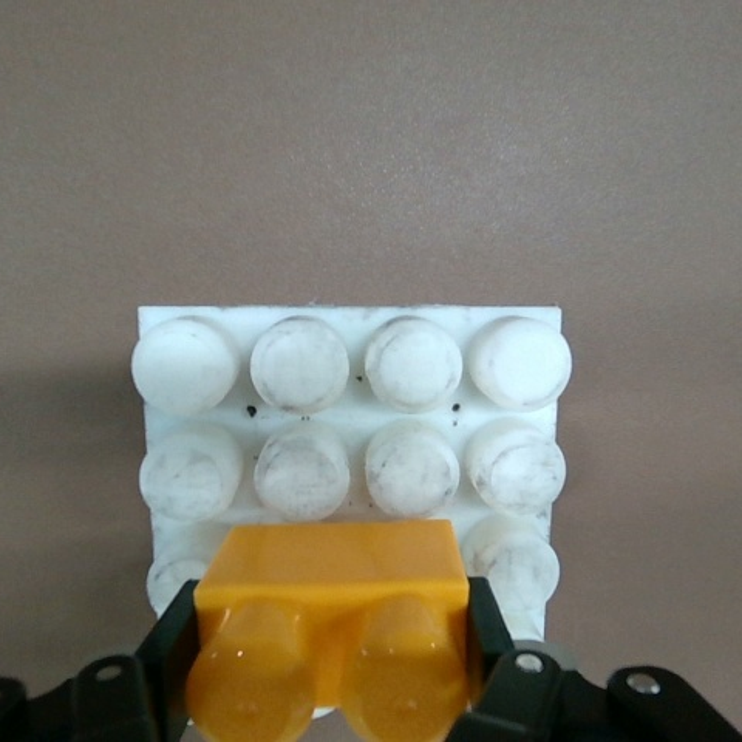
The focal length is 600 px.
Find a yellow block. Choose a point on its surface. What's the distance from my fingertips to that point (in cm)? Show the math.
Where the fingertips would meet: at (338, 604), depth ≈ 16.4 cm
Yellow block: at (325, 614), depth ≈ 13.1 cm
Ahead = object depth − fingertip depth = 13.1 − 16.4 = -3.3 cm
Right of the fingertips ≈ -0.1 cm
Down from the fingertips ≈ -1.0 cm
Straight-line distance = √(ahead² + right² + down²) = √((-3.3)² + (-0.1)² + (-1.0)²) = 3.4 cm
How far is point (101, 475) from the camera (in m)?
0.184
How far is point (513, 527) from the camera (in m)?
0.168
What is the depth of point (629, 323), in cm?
19.0
